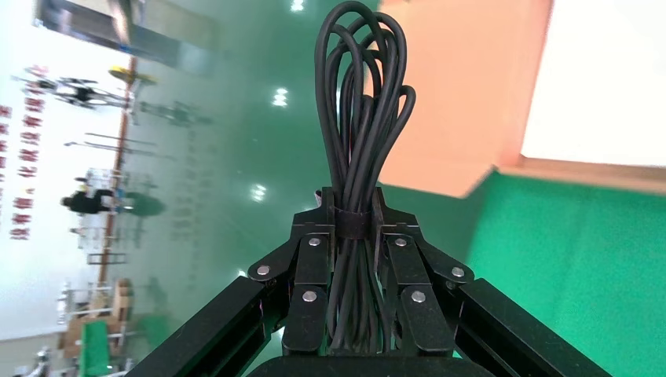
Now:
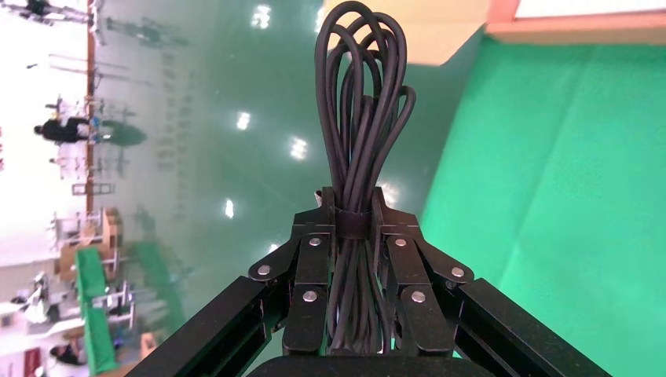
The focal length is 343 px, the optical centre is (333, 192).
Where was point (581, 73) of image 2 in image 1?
[586, 209]
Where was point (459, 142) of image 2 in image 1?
[481, 258]
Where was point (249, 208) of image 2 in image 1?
hidden
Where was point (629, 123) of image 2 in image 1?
[635, 258]
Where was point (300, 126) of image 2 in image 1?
hidden
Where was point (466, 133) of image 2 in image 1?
[487, 251]
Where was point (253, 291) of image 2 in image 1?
on the gripper
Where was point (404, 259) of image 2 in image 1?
on the gripper
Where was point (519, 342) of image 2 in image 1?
on the gripper
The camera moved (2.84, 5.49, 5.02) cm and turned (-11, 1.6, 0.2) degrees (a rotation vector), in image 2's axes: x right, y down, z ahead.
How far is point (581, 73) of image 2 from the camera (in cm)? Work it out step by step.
In image 1: (586, 209)
Lens distortion: small
With the camera's turn undone = (586, 209) rotated by (11, -1.6, -0.2) degrees = (574, 142)
Parallax in y = 142 - 73 = 69 px
Pixels from centre = 142 - 192 = -50 px
Depth = (focal length · move down - pixels from centre · move ahead) / parallax = (343 · 5.49 - (-50) · 5.02) / 69 = (1883.07 - (-251)) / 69 = 2134.07 / 69 = 30.9 cm
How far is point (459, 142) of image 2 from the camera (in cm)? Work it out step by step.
In image 1: (481, 258)
Lens distortion: small
With the camera's turn undone = (481, 258) rotated by (11, -1.6, -0.2) degrees = (467, 191)
Parallax in y = 191 - 142 = 49 px
Pixels from centre = 191 - 192 = -1 px
Depth = (focal length · move down - pixels from centre · move ahead) / parallax = (343 · 5.49 - (-1) · 5.02) / 49 = (1883.07 - (-5.02)) / 49 = 1888.09 / 49 = 38.5 cm
